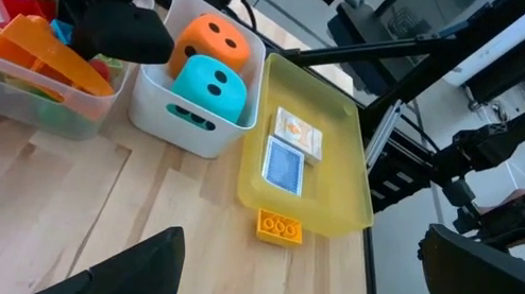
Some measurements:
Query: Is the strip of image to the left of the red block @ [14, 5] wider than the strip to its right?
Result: no
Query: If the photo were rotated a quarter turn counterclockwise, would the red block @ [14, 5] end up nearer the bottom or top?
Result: bottom
